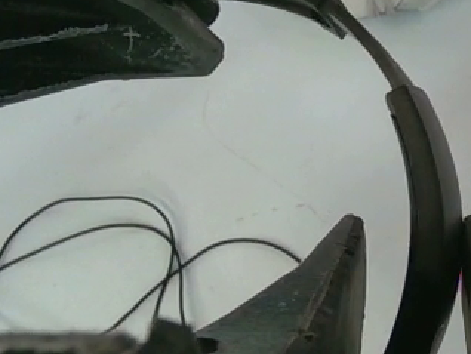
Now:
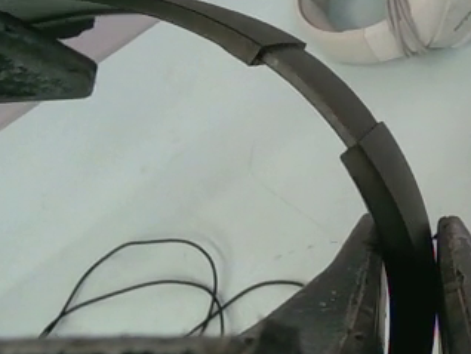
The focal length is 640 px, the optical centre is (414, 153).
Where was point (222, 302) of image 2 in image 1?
[182, 260]
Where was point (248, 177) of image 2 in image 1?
[202, 132]
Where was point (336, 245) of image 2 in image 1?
[303, 208]
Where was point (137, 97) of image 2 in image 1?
hidden
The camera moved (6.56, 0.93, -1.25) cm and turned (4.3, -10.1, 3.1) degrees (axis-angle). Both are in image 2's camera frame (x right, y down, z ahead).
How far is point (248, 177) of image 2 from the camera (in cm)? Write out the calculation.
Match in image 1: (202, 132)
Lens distortion: small
Without the rotation = (202, 132) rotated by (-4.3, 10.1, -3.1) degrees = (322, 188)
Disparity in x = 322 - 248 = 74 px
Pixels from centre = 322 - 414 = -92 px
Depth = (focal length × move right - pixels from centre × move ahead) / disparity = (640 × 6.56 - (-92) × (-1.25)) / 74 = (4198.4 - 115) / 74 = 4083.4 / 74 = 55.2 cm
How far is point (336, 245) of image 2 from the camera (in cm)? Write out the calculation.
Match in image 1: (303, 208)
Lens distortion: small
Without the rotation = (303, 208) rotated by (-4.3, 10.1, -3.1) degrees = (421, 259)
Disparity in x = 421 - 336 = 85 px
Pixels from centre = 421 - 414 = 7 px
Depth = (focal length × move right - pixels from centre × move ahead) / disparity = (640 × 6.56 - 7 × (-1.25)) / 85 = (4198.4 - (-8.75)) / 85 = 4207.15 / 85 = 49.5 cm
